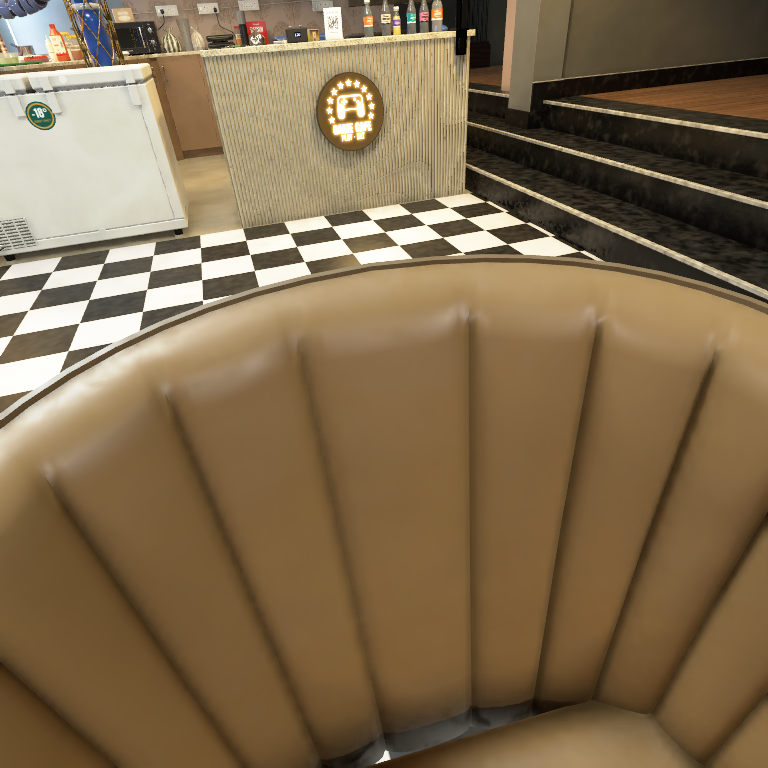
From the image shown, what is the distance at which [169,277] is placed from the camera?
2512mm

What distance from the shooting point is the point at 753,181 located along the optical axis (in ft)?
6.894

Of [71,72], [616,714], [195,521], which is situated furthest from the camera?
[71,72]

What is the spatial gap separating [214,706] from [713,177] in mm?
2705

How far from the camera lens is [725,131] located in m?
2.221

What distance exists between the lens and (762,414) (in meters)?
0.271

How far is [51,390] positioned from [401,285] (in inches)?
7.89

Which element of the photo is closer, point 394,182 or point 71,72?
point 71,72

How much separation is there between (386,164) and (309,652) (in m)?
3.242

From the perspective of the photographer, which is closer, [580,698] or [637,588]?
[637,588]

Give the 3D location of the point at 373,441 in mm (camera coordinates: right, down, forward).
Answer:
(-7, 39, 327)

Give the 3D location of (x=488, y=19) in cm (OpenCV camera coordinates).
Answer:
(132.7, -462.9, 616.8)

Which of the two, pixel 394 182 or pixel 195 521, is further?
pixel 394 182

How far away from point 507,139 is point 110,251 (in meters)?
2.716

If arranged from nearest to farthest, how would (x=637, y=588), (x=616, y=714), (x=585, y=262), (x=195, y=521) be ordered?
1. (x=195, y=521)
2. (x=585, y=262)
3. (x=637, y=588)
4. (x=616, y=714)

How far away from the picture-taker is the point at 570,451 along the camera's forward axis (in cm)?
34.5

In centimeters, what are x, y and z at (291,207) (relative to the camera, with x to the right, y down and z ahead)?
(-59.6, -113.8, 313.1)

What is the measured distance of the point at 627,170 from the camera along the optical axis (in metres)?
2.466

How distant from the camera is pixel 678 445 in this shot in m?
0.317

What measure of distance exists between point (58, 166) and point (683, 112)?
11.213 feet

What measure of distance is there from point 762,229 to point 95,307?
9.392 feet

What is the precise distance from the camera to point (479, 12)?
19.994 feet

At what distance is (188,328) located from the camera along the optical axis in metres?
0.279
